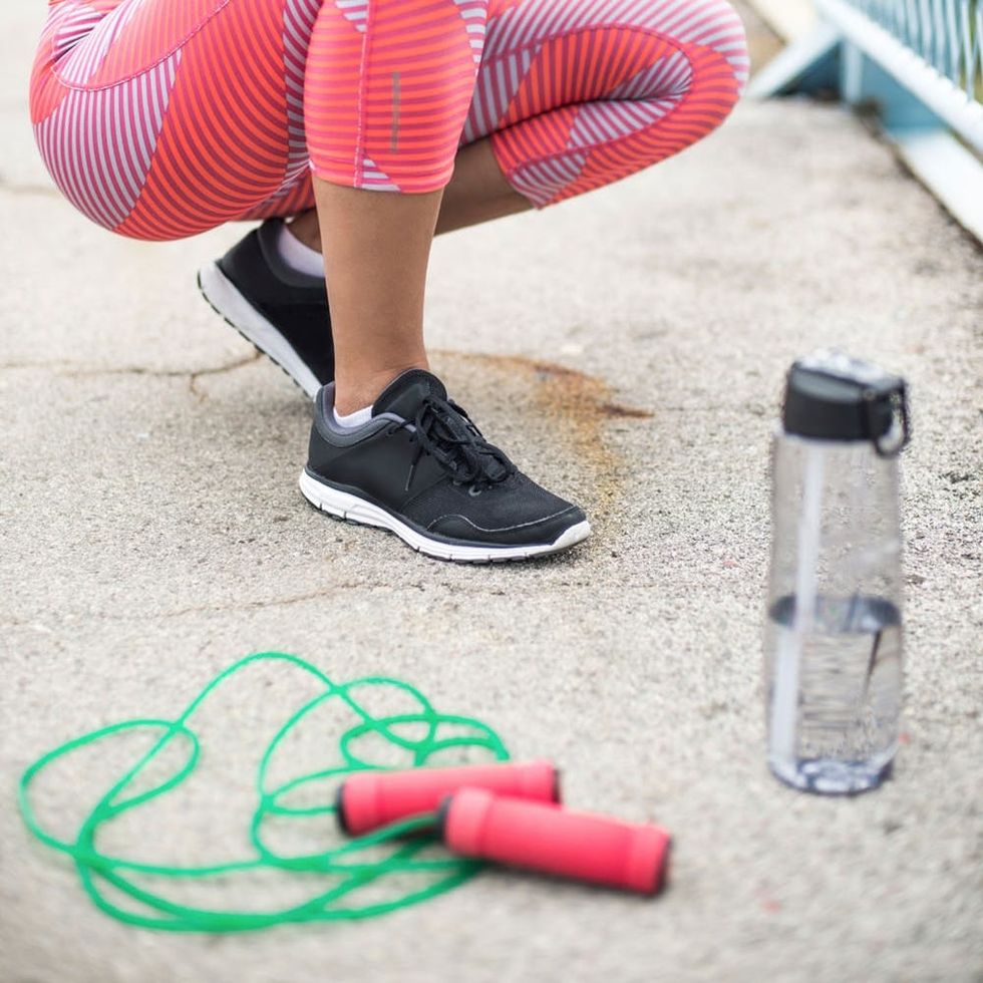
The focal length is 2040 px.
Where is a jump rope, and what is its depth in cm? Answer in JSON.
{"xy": [364, 812], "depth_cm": 115.8}
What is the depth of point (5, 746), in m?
1.259
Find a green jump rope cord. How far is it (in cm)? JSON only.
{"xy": [267, 808], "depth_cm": 119.5}
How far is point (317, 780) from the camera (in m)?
1.224
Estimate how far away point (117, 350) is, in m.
1.930
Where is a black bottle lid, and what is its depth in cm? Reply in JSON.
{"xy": [847, 401], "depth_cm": 110.1}
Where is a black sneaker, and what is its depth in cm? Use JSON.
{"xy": [432, 479], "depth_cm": 148.5}
